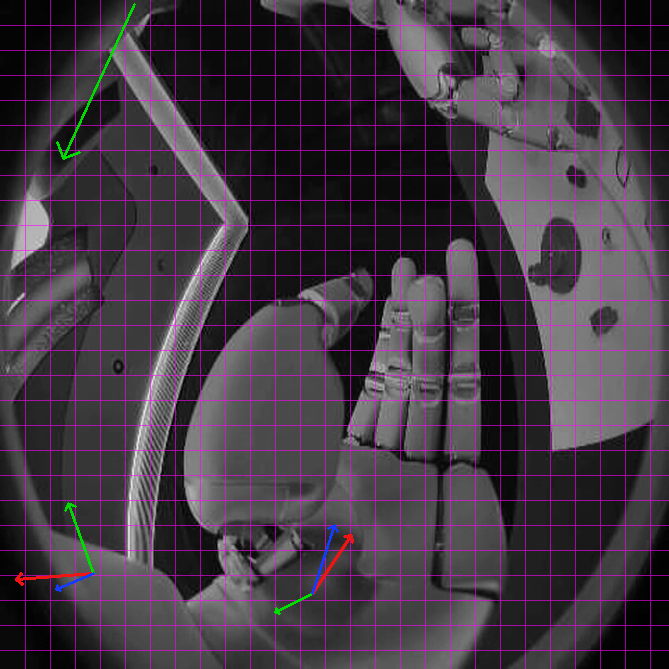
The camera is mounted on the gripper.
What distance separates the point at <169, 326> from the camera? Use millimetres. Looks like 878 millimetres.
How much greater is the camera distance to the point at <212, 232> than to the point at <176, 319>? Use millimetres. Roughly 255 millimetres.
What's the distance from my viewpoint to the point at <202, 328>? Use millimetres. The point at <202, 328> sits about 1005 millimetres away.
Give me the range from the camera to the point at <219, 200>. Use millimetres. It's roughly 1175 millimetres from the lens.
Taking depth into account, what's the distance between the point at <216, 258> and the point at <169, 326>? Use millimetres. Roughly 506 millimetres in a straight line.
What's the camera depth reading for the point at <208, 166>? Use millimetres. 1045 millimetres.
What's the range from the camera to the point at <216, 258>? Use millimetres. Its depth is about 1148 millimetres.
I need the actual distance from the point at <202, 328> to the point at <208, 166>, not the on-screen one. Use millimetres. I'd say 1037 millimetres.
